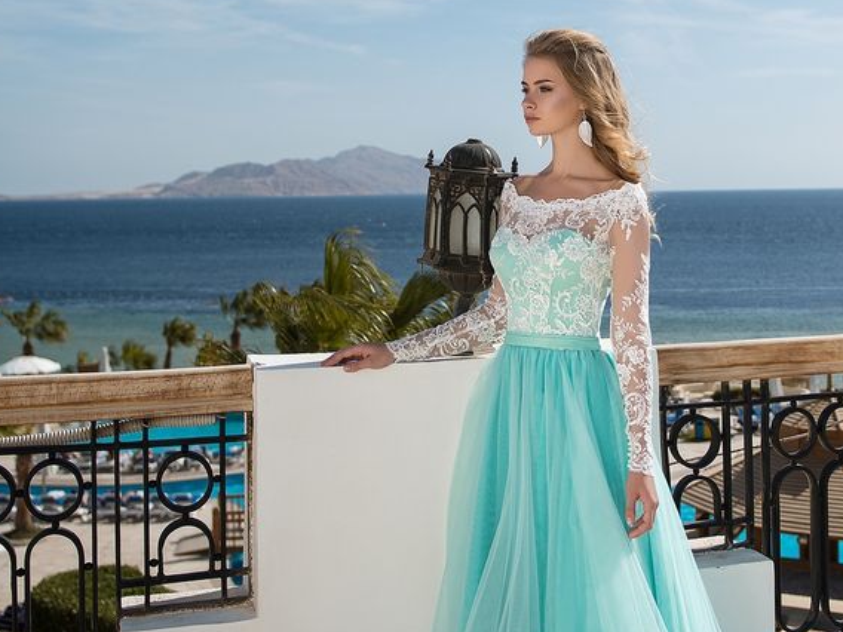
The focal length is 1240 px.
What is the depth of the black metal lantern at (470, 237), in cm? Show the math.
Edges: (494, 149), (455, 312)
Actual span ≈ 35.2 cm
Span in pixels = √((494 − 455)² + (312 − 149)²) = 168 px
Depth = focal length × actual span ÷ span in pixels = 1240 × 35.2 ÷ 168 = 259.8 cm
